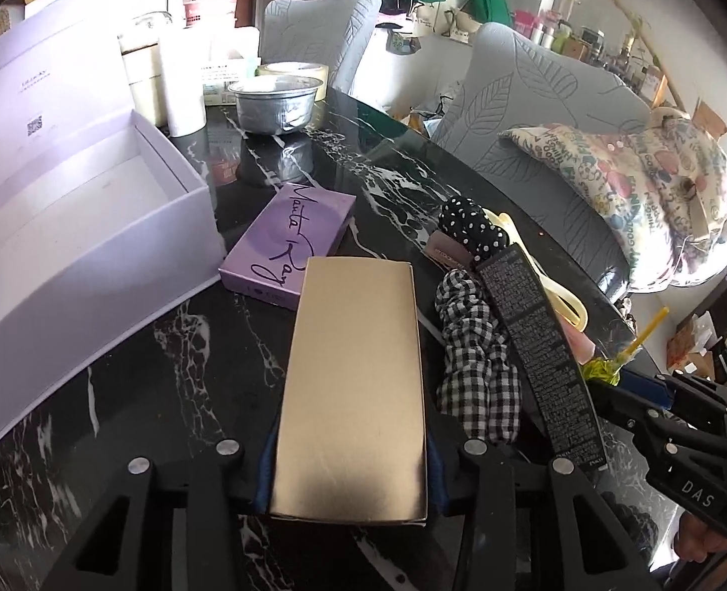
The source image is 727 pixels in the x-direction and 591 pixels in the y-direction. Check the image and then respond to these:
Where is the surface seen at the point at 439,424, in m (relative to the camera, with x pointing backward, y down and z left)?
(-0.089, 0.040, -0.025)

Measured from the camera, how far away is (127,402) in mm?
105

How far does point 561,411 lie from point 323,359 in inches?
4.29

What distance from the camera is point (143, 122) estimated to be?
0.572 ft

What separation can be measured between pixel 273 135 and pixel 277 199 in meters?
0.148

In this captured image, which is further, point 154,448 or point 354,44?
point 354,44

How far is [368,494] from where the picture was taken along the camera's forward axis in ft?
0.232

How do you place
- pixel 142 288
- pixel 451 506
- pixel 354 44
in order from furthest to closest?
pixel 354 44 > pixel 142 288 > pixel 451 506

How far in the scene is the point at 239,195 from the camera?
0.205 metres

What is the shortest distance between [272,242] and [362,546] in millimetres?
150

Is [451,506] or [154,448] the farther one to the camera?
[154,448]

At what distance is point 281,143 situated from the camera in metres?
0.266

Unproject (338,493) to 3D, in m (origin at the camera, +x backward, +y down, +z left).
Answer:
(-0.070, 0.053, 0.006)

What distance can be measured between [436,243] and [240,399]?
14.4cm

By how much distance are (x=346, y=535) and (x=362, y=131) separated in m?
0.349

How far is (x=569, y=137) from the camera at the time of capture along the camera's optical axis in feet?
0.892

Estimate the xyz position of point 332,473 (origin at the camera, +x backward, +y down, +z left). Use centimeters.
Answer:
(-7.4, 4.9, 0.8)

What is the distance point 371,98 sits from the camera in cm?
176.8

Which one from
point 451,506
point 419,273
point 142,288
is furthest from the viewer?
point 419,273

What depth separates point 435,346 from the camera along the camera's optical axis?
15.2cm

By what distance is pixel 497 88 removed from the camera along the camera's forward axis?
1.238ft

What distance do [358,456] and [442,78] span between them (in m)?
2.327

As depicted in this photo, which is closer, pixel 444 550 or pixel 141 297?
pixel 444 550
